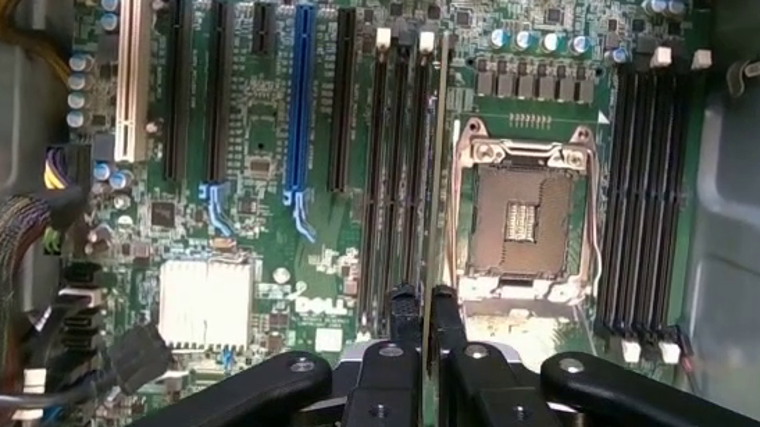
Q1. 11 cm: is the finned silver heatsink located at (206,303) wider than that? Return JSON.
A1. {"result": false}

Q2. What is the distance between the camera and the finned silver heatsink located at (206,303) in cm? Return JSON.
A2. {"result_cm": 27.0}

Q3. Estimate depth: the green motherboard located at (270,92). I need it in cm. Return JSON.
A3. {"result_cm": 27.4}

